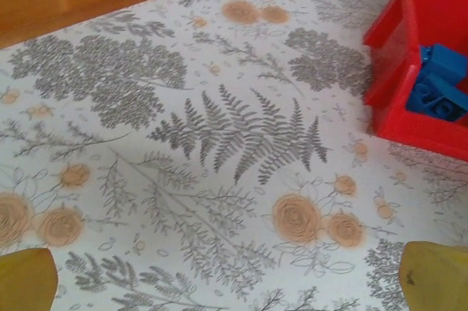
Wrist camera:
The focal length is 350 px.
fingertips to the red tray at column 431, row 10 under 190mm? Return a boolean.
False
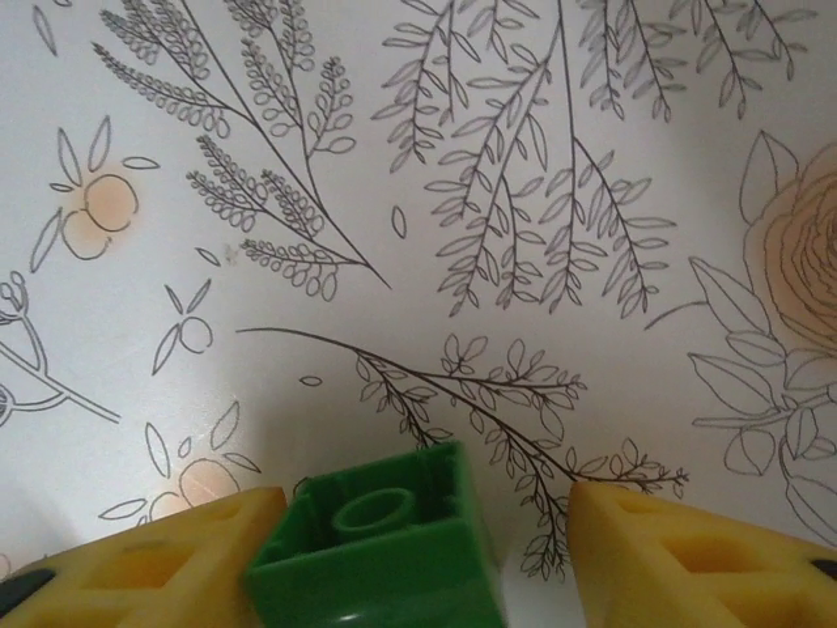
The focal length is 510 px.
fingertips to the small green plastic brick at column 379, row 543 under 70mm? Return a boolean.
True
